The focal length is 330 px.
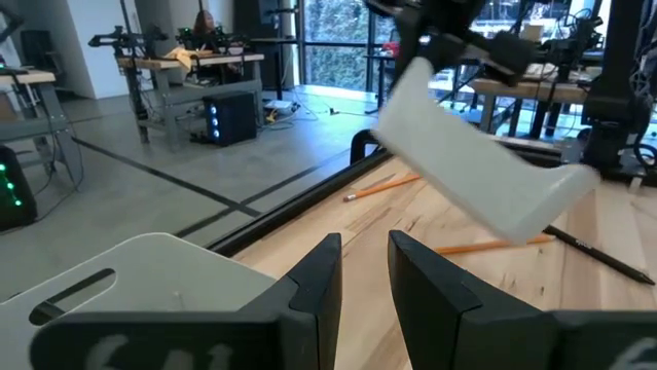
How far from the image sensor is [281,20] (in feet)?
12.826

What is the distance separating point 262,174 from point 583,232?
241.0 centimetres

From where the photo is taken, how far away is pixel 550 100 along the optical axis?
1591mm

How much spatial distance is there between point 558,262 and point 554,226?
0.291 ft

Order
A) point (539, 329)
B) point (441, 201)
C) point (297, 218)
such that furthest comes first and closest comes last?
point (441, 201) > point (297, 218) > point (539, 329)

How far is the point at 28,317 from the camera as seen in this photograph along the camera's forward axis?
225 mm

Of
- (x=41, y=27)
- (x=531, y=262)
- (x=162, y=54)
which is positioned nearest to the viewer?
(x=531, y=262)

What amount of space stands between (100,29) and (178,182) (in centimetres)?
346.2

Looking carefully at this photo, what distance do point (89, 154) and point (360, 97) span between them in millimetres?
3248

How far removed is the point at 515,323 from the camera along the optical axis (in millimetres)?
42

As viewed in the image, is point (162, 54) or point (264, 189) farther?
point (162, 54)

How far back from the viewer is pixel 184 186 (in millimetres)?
2472

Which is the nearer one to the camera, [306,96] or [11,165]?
[11,165]

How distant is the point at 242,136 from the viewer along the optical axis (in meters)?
3.425

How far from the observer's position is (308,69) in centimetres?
489.0

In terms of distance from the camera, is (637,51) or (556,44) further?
(556,44)

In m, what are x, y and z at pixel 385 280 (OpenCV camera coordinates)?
(0.060, 0.102, 0.354)

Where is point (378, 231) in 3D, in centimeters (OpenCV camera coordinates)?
(6.7, 6.2, 44.0)

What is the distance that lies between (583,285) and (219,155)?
9.981ft

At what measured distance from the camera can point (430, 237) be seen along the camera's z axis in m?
0.426

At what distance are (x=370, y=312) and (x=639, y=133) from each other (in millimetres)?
574

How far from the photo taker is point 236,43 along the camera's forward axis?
3.237m

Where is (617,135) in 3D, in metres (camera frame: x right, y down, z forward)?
(0.504, -0.087, 0.570)
